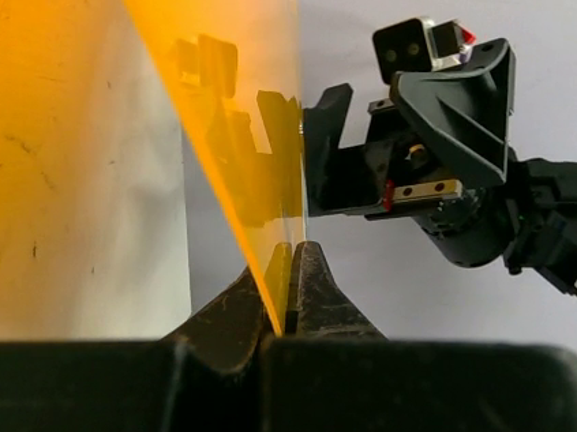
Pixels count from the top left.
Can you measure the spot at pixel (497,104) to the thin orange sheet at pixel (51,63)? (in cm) Just about 22.0 cm.
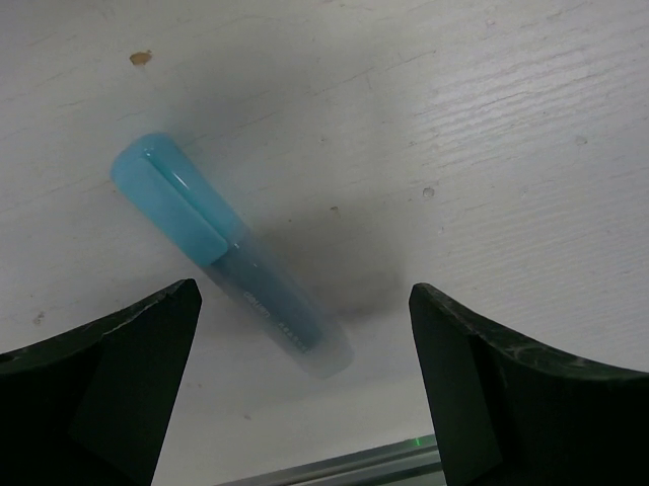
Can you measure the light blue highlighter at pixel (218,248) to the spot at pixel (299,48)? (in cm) Just about 7.0 cm.
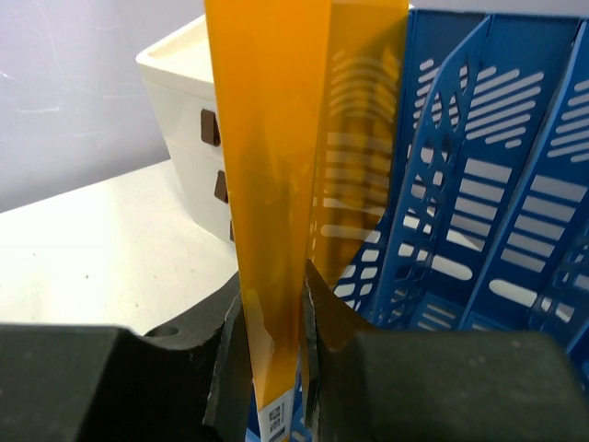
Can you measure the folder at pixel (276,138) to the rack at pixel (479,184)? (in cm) Just about 27.8 cm.
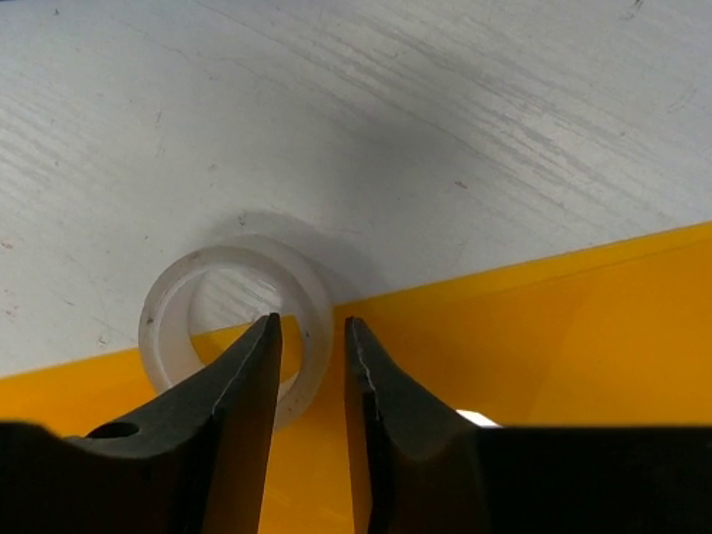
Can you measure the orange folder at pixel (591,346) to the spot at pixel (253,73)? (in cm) Just about 11.4 cm.
